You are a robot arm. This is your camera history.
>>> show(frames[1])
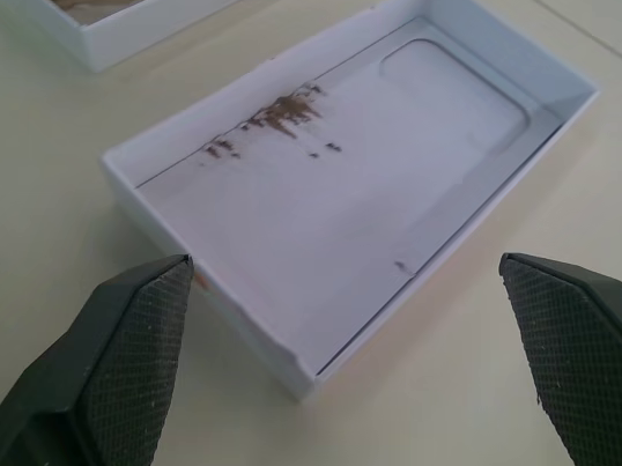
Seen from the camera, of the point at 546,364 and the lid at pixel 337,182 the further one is the lid at pixel 337,182.
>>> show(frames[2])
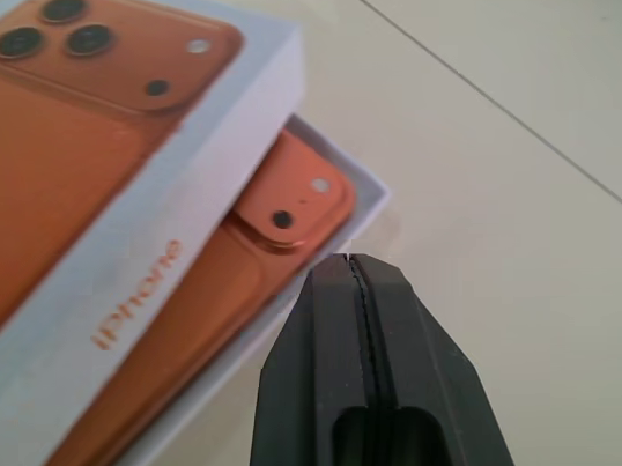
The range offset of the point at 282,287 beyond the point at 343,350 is 87 millimetres.
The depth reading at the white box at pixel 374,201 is 189 millimetres.
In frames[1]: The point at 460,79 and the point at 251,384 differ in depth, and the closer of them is the point at 251,384.
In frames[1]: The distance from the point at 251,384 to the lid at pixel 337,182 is 92 millimetres.
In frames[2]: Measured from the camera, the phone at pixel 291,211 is 163 millimetres away.
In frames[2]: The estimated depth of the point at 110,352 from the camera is 113 millimetres.
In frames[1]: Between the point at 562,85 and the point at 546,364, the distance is 192 millimetres.
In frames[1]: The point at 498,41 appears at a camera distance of 237 millimetres.
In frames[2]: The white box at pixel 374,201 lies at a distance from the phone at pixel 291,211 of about 43 millimetres.
